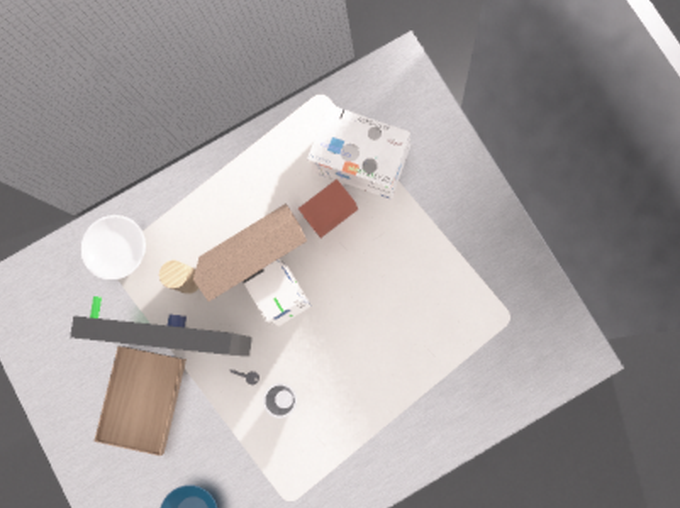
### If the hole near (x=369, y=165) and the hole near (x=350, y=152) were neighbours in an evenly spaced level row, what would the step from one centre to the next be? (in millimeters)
33

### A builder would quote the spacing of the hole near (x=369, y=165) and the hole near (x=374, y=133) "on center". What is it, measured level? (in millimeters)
47

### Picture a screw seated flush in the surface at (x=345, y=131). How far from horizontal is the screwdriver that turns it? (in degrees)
90

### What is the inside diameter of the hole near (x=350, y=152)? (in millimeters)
27

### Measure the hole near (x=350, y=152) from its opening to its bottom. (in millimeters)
12

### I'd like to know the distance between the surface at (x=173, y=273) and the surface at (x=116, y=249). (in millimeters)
141

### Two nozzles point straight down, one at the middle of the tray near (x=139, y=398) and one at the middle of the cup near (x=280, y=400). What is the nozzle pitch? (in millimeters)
203

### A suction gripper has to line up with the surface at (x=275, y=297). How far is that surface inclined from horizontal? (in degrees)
0

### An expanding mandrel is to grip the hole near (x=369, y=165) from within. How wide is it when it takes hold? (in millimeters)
22

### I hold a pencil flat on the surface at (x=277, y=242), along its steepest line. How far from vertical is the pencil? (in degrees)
68

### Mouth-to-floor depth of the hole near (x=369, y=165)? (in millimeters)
22

